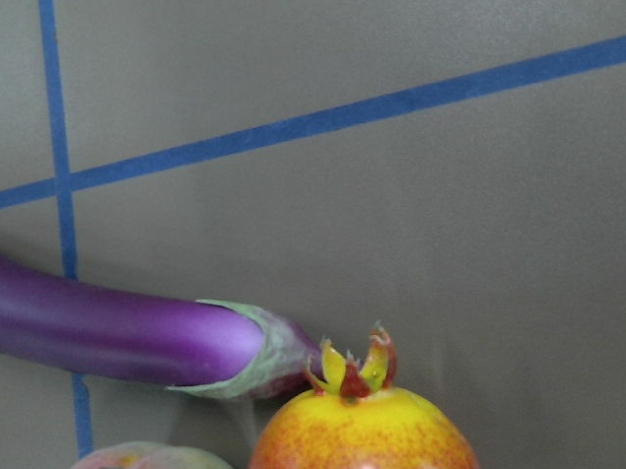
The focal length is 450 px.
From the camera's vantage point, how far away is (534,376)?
17.5 cm

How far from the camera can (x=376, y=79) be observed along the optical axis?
0.648 feet

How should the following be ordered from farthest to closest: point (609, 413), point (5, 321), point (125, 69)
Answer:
point (125, 69) → point (5, 321) → point (609, 413)

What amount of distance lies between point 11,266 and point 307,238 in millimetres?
146

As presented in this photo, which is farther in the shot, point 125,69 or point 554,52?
point 125,69

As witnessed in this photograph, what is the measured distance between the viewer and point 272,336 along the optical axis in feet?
0.59

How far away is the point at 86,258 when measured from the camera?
0.24 m

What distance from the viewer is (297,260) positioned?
0.20 m

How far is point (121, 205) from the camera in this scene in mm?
234

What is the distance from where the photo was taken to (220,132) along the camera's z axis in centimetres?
21.9

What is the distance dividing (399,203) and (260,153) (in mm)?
69

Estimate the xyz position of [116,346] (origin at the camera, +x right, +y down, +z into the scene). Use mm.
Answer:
(-81, 46, 188)

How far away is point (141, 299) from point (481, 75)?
0.17 metres

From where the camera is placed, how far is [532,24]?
0.591ft

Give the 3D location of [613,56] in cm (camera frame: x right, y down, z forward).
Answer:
(11.4, -6.8, 17.1)

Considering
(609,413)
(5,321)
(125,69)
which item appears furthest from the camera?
(125,69)

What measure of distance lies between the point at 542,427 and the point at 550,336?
3.5 centimetres

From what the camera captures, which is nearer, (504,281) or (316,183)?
(504,281)

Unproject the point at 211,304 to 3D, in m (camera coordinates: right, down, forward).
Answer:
(-0.043, 0.030, 0.195)

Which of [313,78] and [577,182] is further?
[313,78]

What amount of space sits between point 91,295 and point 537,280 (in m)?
0.19

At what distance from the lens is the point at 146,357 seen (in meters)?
0.18

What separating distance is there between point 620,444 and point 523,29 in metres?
0.16
